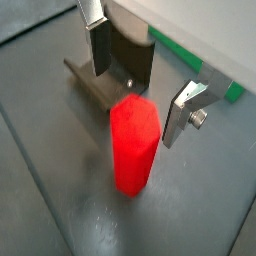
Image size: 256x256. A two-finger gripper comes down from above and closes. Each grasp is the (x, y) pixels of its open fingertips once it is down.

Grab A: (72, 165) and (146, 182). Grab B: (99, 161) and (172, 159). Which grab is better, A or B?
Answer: B

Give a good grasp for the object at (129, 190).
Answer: [[100, 138], [169, 149]]

